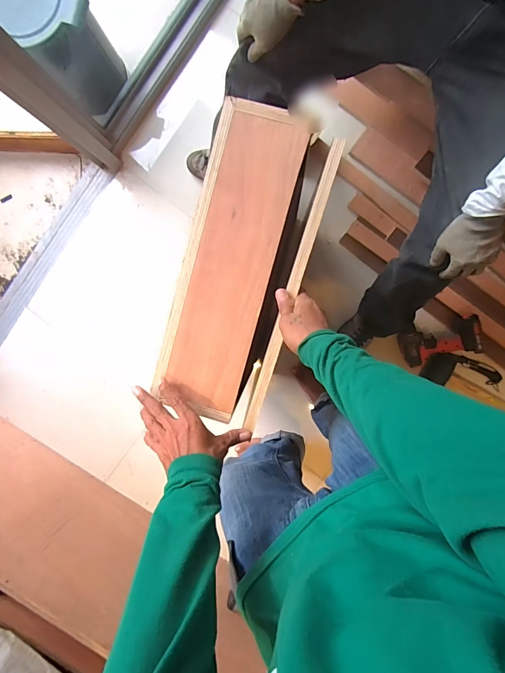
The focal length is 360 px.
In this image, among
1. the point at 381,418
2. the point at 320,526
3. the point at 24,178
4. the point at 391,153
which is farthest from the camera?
the point at 24,178

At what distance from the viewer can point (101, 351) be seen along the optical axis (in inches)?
53.14

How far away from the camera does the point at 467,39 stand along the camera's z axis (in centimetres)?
58.4

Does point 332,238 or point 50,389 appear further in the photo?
point 50,389

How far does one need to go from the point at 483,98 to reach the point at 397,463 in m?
0.650

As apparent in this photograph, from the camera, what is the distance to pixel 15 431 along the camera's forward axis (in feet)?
4.114

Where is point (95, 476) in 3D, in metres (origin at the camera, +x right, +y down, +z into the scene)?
(-0.552, 0.493, 1.283)

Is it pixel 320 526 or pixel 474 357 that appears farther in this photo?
pixel 474 357

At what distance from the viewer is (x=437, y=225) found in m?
0.739

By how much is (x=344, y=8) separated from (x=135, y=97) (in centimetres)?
70.6

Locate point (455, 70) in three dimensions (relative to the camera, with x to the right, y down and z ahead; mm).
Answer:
(349, -459, 627)

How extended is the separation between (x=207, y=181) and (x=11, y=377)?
1.123 meters

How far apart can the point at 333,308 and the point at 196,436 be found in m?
0.827

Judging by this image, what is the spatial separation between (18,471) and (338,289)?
1.153 meters

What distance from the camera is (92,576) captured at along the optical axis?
952mm

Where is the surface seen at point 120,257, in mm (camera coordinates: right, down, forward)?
(-463, -278, 1282)

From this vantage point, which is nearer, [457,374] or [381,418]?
[381,418]

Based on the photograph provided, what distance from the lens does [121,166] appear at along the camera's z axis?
1178 mm

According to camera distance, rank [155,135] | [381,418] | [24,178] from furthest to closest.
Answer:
[155,135]
[24,178]
[381,418]

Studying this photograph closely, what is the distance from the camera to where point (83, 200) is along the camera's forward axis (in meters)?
1.218

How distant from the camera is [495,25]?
1.836ft

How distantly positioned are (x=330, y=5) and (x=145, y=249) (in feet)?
2.821

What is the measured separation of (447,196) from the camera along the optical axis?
70.7 cm
